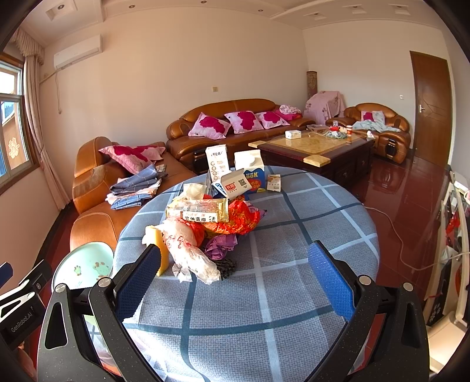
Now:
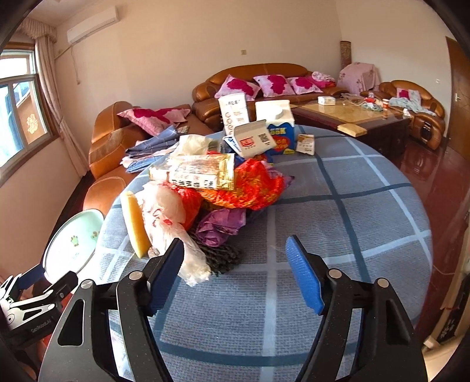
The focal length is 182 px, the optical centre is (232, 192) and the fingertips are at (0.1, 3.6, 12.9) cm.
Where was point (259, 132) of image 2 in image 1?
[239, 178]
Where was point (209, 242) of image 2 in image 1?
[214, 257]
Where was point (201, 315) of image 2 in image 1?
[216, 305]
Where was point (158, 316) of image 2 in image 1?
[185, 311]
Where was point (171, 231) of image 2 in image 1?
[190, 250]
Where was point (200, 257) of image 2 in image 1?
[213, 265]
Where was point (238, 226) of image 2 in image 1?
[233, 245]
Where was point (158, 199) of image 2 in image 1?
[178, 230]
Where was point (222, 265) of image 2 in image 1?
[225, 271]
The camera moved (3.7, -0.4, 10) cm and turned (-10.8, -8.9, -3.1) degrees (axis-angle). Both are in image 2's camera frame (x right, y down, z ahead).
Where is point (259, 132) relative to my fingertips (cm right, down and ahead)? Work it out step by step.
Same point in image 1: (239, 178)
Lens distortion: too large to triangulate
Depth ≈ 29.8 cm
Right of the camera ≈ 4.7 cm
Down from the camera ≈ -10.3 cm
Offset = (right, down, depth) - fingertips = (4.7, -10.3, 29.8) - (0.1, 3.6, 12.9) = (4.6, -13.9, 16.9) cm
Is that point where the fingertips would close? no
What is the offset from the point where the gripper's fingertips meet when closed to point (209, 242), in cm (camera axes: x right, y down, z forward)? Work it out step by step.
Same point in image 1: (214, 257)
Lens distortion: small
Without the rotation = (214, 257) rotated by (10.8, 8.9, 3.1) degrees = (240, 220)
Parallax in x = 240 - 209 = 31 px
Pixels from centre = 240 - 232 = 8 px
Depth = (focal length × move right - pixels from centre × move ahead) / parallax = (182 × 3.7 - 8 × 10) / 31 = (673.4 - 80) / 31 = 593.4 / 31 = 19.1 cm
Right of the camera = (x - centre x) × depth / focal length = (209 - 232) × 19.1 / 182 = -2.4 cm
Down from the camera = (y - centre y) × depth / focal length = (242 - 192) × 19.1 / 182 = 5.2 cm
Offset = (right, down, depth) - fingertips = (-2.4, 5.2, 19.1) - (0.1, 3.6, 12.9) = (-2.5, 1.6, 6.2) cm
Is that point where the fingertips would close? no
